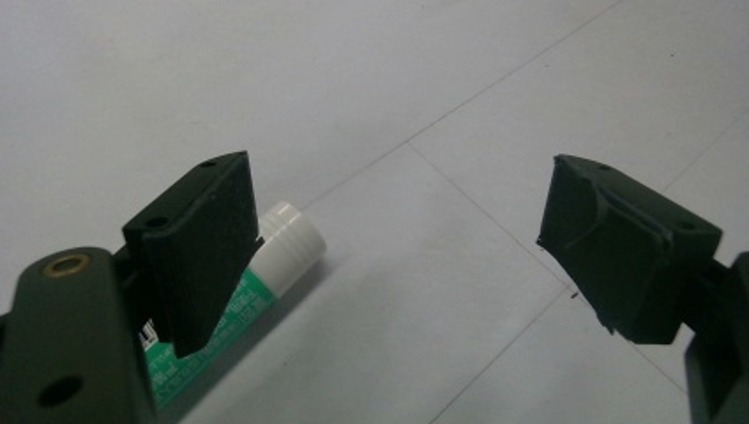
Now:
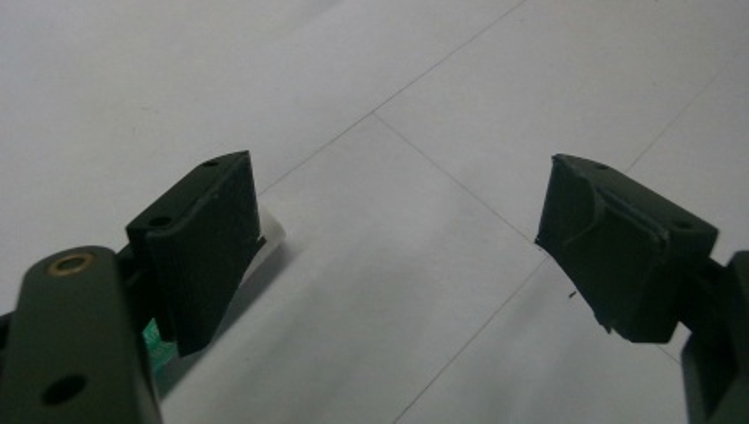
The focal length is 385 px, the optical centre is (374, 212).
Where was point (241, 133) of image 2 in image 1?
[282, 152]
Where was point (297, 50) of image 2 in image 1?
[338, 78]
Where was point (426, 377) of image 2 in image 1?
[452, 392]
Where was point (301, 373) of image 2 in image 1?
[334, 381]
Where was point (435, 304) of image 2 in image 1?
[461, 324]
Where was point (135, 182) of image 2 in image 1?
hidden
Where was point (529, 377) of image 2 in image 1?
[547, 398]
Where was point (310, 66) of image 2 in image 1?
[349, 94]
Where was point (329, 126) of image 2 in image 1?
[366, 151]
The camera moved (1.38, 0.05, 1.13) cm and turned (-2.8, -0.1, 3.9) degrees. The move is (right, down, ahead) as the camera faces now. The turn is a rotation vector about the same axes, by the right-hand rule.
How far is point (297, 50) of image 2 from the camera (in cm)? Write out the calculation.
Match in image 1: (338, 78)
Lens distortion: small
Corrected for the turn = (338, 78) rotated by (2.8, 0.1, -3.9) degrees = (328, 59)
Parallax in x = 328 - 297 = 31 px
Pixels from centre = 328 - 374 = -46 px
Depth = (focal length * move right - pixels from centre * move ahead) / parallax = (385 * 1.38 - (-46) * 1.13) / 31 = (531.3 - (-51.98)) / 31 = 583.28 / 31 = 18.8 cm
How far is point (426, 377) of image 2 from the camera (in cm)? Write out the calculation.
Match in image 1: (452, 392)
Lens distortion: small
Corrected for the turn = (452, 392) rotated by (2.8, 0.1, -3.9) degrees = (462, 364)
Parallax in x = 462 - 426 = 36 px
Pixels from centre = 462 - 374 = 88 px
Depth = (focal length * move right - pixels from centre * move ahead) / parallax = (385 * 1.38 - 88 * 1.13) / 36 = (531.3 - 99.44) / 36 = 431.86 / 36 = 12.0 cm
